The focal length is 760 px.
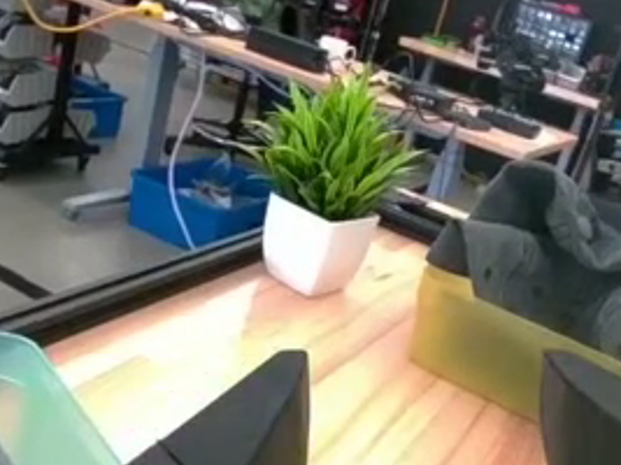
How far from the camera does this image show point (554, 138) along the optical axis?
2422mm

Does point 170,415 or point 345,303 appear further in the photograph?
point 345,303

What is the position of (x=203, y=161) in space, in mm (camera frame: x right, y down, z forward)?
(-458, -306, 3325)

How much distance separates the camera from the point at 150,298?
532 mm

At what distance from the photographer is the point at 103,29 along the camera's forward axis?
3.218 metres

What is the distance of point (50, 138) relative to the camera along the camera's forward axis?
11.107 feet

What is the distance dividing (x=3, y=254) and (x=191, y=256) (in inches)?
85.43

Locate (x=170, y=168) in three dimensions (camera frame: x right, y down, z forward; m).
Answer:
(-0.566, -0.260, 3.147)

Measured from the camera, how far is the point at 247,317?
548 mm

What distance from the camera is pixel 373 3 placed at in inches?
197.01

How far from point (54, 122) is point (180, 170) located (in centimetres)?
62.5

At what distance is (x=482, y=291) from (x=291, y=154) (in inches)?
7.03

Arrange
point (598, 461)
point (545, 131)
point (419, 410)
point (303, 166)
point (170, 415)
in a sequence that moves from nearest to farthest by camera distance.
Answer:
point (598, 461) → point (170, 415) → point (419, 410) → point (303, 166) → point (545, 131)

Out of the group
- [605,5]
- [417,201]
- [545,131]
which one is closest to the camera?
[417,201]

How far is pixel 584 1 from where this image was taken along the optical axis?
4.617 metres

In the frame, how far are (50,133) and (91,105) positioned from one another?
0.262m

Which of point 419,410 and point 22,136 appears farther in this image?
point 22,136

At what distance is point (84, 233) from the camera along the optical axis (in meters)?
2.903

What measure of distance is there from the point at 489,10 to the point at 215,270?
183.47 inches

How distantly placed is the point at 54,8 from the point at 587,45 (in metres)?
3.187

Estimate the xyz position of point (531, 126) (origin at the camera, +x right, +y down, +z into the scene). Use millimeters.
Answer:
(716, -342, 2405)

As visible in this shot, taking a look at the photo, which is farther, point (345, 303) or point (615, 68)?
point (615, 68)

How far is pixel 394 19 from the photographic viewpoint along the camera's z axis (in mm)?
5088
